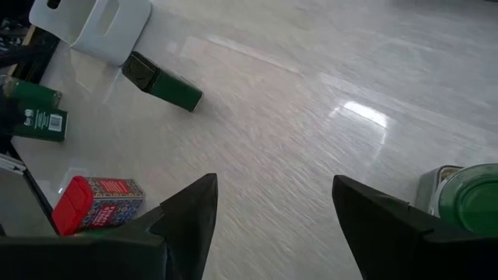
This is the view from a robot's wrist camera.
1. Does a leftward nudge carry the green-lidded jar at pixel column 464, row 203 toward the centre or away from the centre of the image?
toward the centre
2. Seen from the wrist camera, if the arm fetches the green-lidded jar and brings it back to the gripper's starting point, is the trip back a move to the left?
yes
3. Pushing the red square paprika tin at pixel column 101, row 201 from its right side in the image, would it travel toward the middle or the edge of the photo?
the edge
